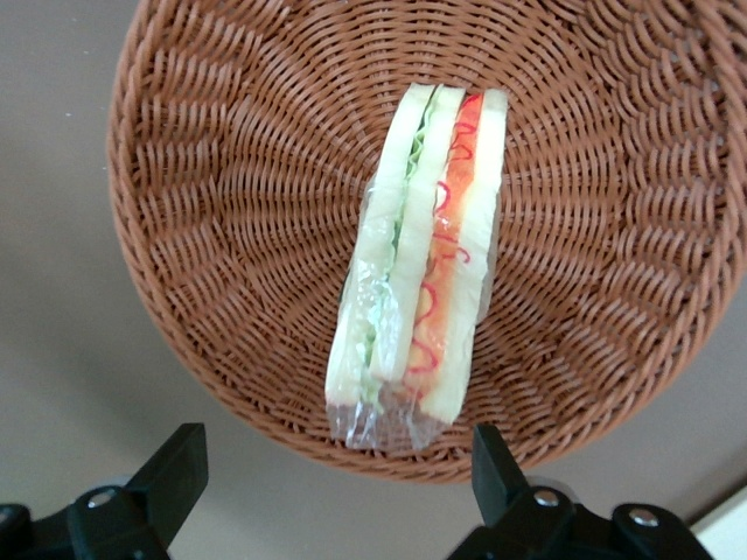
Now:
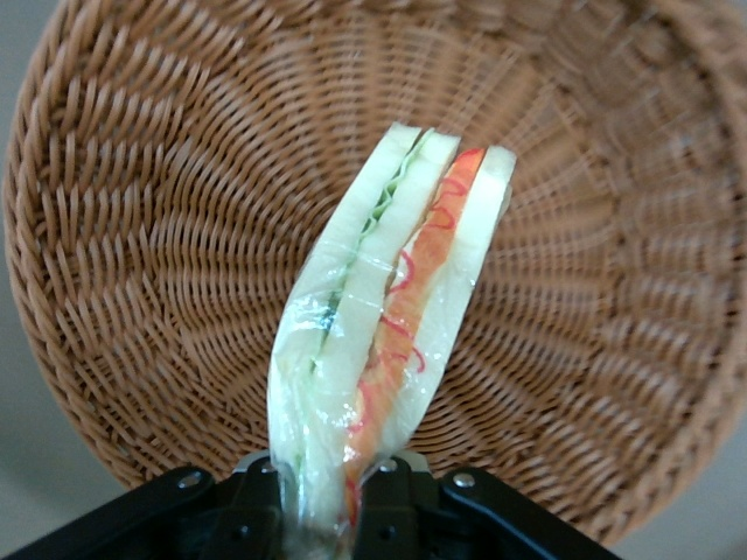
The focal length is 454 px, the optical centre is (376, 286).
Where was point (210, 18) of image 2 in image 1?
out of view
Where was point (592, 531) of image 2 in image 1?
[605, 410]
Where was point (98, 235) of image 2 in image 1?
[178, 183]
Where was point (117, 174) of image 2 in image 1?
[191, 130]
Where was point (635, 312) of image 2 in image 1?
[641, 221]
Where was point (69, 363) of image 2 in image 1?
[162, 288]
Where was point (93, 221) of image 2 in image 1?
[174, 170]
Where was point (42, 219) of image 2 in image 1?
[137, 168]
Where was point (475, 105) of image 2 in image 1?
[491, 45]
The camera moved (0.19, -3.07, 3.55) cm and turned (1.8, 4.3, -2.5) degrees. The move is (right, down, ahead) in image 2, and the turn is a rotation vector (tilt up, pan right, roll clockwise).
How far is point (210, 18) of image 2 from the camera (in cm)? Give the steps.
Same point in image 1: out of view, so can't triangulate
Depth ≈ 17.6 cm
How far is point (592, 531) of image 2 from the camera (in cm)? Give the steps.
Same point in image 1: (605, 410)
Lens distortion: small
With the camera's turn undone = (605, 410) rotated by (-1.8, -4.3, 2.5) degrees = (560, 430)
Shift in y = 430 - 531 = -101 px
Pixels from centre = 430 - 286 = 144 px
Depth = (focal length * move down - pixels from centre * move ahead) / shift = (454 * (-3.07) - 144 * 3.55) / (-101) = (-1393.78 - 511.2) / (-101) = -1904.98 / (-101) = 18.9 cm
